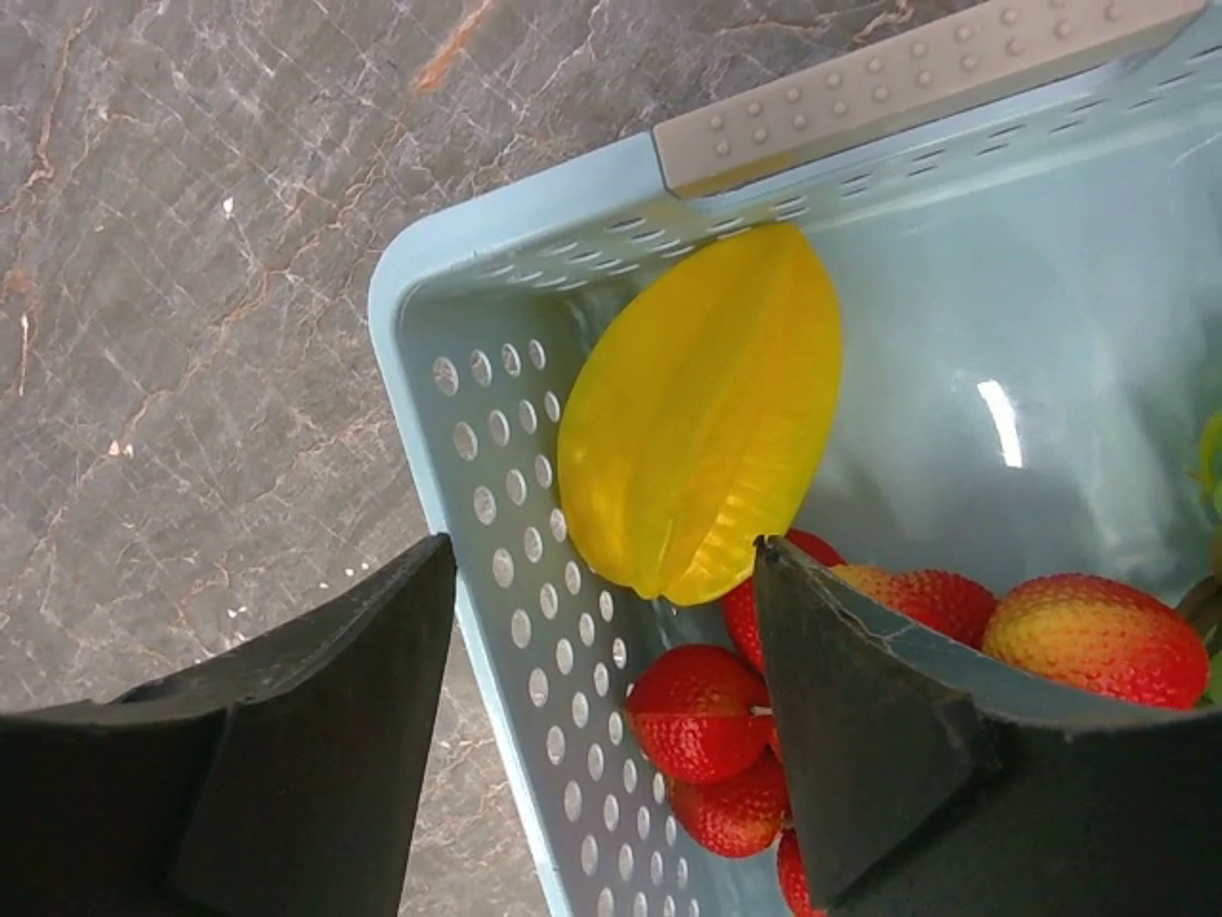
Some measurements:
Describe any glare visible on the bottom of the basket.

A bright white reflection.

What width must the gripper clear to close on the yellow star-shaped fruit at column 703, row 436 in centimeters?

6.0 centimeters

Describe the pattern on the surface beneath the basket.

It is a grey, marble-like surface with thin white and brownish veins.

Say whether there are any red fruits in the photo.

Yes, there are red fruits.

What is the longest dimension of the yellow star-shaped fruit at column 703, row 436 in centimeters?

9.4 centimeters

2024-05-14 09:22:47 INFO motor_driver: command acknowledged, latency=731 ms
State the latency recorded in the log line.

The recorded latency is 731 ms.

